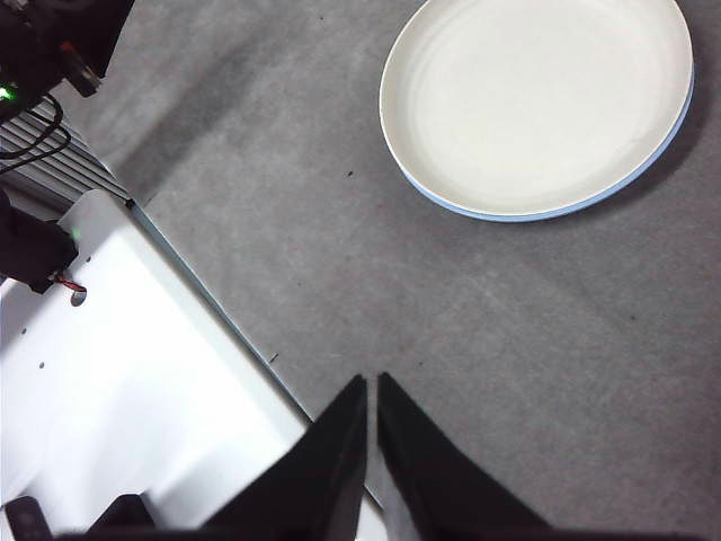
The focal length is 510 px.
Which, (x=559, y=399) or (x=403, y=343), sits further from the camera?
(x=403, y=343)

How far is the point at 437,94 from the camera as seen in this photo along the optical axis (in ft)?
1.293

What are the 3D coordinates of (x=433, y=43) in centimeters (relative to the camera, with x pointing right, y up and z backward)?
(5.0, 17.9, -40.4)

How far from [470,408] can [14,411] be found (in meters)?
0.412

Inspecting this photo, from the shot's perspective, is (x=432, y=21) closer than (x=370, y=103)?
Yes

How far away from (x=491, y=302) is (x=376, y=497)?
143mm

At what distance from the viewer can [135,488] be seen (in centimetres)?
38.3

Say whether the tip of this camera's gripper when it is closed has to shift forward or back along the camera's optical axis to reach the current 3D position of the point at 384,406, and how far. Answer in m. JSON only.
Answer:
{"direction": "back", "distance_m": 0.021}

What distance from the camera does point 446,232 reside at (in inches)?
14.26

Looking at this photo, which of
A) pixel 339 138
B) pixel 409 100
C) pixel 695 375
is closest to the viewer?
pixel 695 375

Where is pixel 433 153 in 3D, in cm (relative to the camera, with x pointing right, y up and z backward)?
(4.7, 8.5, -37.5)

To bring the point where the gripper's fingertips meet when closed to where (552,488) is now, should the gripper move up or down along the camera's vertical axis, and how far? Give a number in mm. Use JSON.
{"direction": "down", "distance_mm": 93}

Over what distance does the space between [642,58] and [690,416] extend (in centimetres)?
22.7

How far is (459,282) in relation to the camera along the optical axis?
0.345 meters

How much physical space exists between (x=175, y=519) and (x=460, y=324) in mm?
245

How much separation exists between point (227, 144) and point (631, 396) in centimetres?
38.6

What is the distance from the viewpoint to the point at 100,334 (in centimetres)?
45.0

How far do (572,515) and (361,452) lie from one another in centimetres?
22.8

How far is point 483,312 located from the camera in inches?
13.04

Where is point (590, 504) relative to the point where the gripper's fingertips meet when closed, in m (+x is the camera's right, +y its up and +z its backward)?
(0.118, -0.097, -0.152)

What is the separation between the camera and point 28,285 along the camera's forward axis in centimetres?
51.1

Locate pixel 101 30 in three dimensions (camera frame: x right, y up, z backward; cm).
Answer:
(-20.9, 18.6, -39.9)

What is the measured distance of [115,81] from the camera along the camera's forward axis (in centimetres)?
57.5

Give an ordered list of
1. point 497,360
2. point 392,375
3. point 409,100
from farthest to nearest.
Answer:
point 409,100
point 392,375
point 497,360

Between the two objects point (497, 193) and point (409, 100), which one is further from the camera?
point (409, 100)

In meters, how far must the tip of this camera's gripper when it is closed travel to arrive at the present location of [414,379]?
0.217

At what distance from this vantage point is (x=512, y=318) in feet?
1.060
